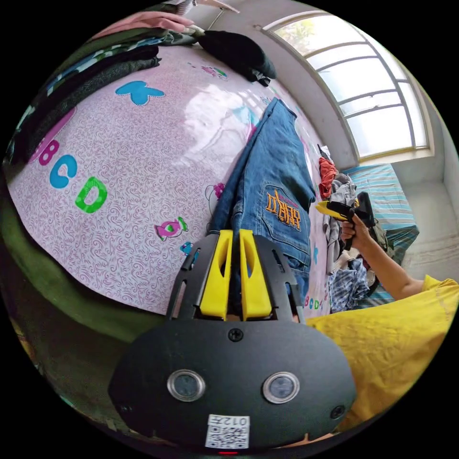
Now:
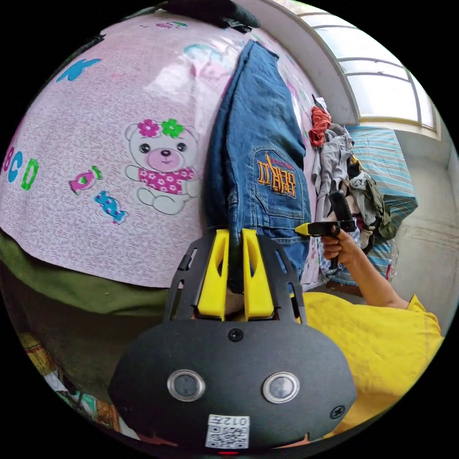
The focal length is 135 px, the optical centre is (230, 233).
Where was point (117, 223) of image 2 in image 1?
hidden
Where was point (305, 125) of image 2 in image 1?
[315, 178]
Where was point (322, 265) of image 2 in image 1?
[333, 306]
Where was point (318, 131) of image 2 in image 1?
[326, 183]
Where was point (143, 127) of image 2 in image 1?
[218, 191]
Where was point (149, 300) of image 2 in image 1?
hidden
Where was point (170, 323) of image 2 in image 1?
on the gripper
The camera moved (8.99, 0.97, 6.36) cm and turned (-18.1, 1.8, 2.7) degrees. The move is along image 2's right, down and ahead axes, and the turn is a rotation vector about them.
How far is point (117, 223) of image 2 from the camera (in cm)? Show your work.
Match in image 1: hidden, so can't triangulate
Depth by eye ≈ 13.4 cm
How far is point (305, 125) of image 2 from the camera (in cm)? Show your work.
Match in image 1: (315, 178)
Lens distortion: too large to triangulate
Depth by eye ≈ 46.8 cm
